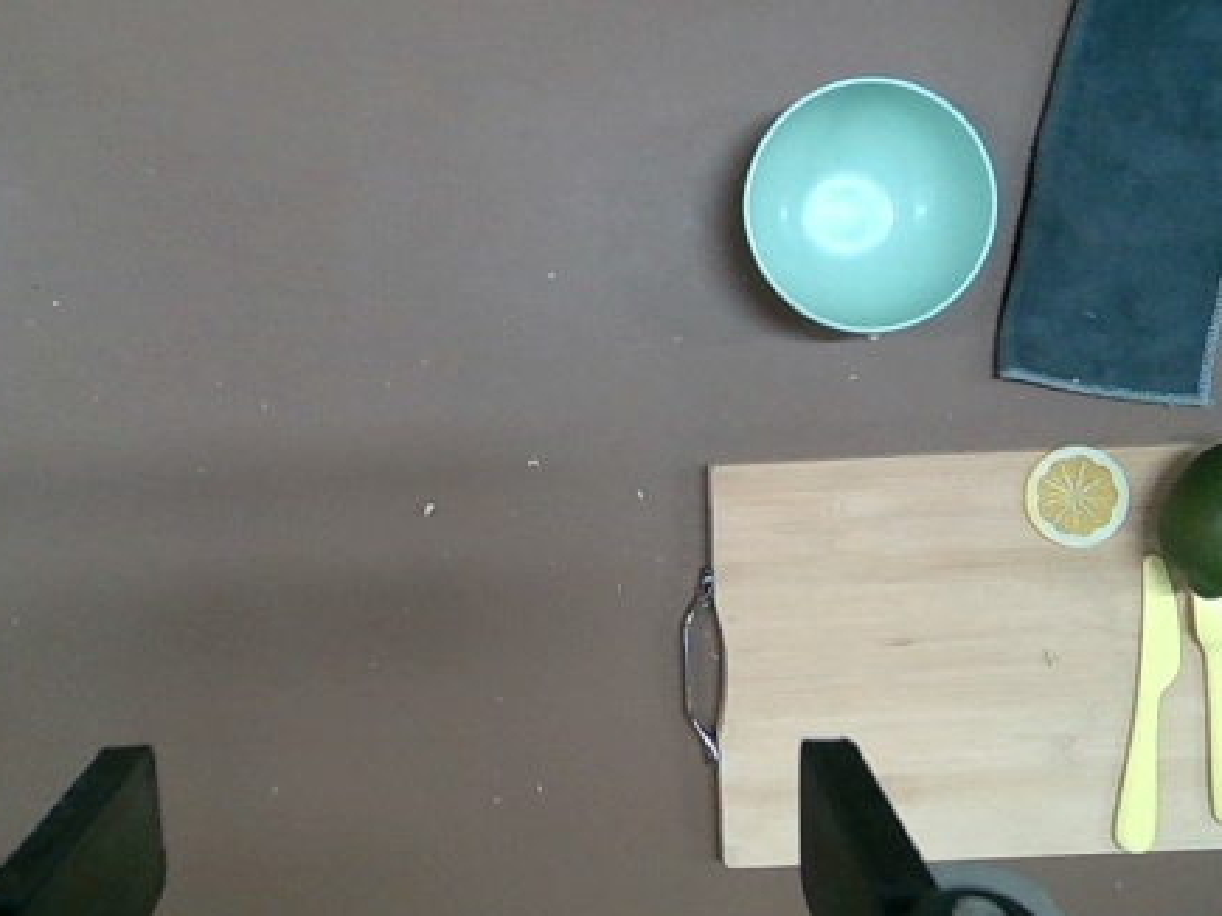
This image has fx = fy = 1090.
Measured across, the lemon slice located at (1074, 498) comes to 2 inches.
